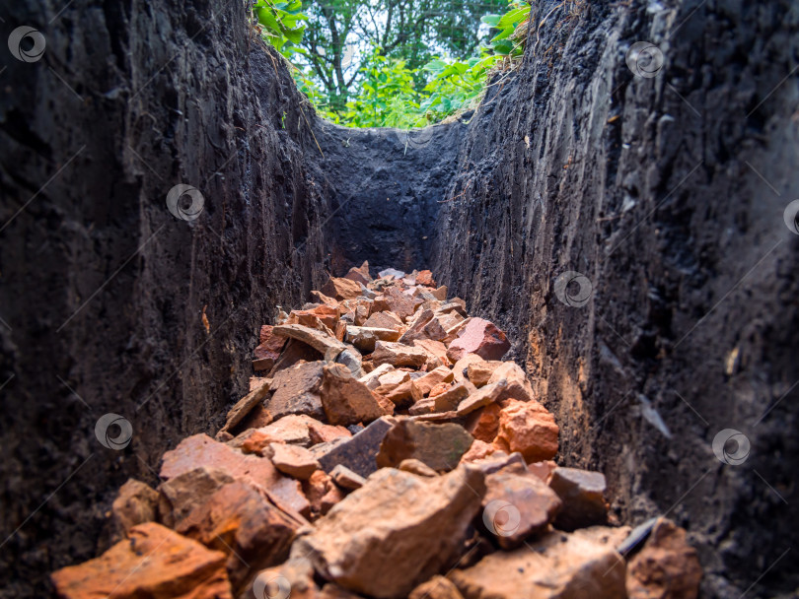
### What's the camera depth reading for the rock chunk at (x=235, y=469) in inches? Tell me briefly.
22.5 in.

